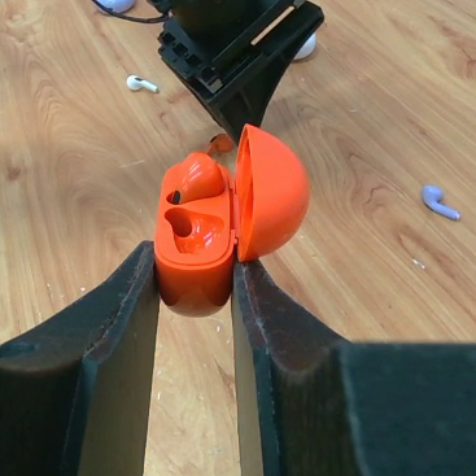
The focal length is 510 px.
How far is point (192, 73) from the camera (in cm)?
33.5
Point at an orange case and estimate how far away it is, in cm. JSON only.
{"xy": [249, 213], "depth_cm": 12.1}
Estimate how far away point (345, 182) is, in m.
0.397
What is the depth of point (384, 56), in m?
0.504
